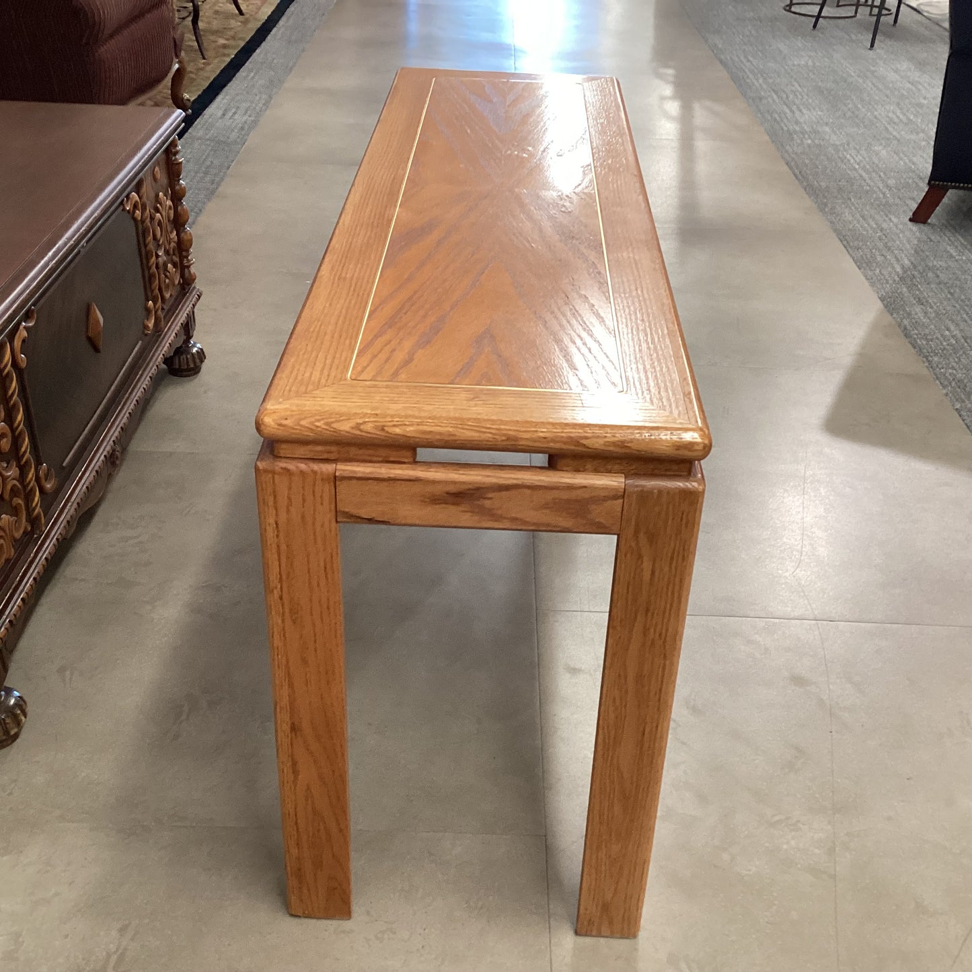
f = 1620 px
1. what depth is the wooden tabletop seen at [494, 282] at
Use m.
2.0 m
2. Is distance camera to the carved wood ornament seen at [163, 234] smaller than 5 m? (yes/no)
yes
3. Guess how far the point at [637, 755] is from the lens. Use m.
1.8 m
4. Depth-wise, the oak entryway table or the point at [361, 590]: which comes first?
the oak entryway table
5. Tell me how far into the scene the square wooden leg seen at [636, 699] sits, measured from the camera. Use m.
1.8 m
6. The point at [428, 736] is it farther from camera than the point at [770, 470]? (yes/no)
no
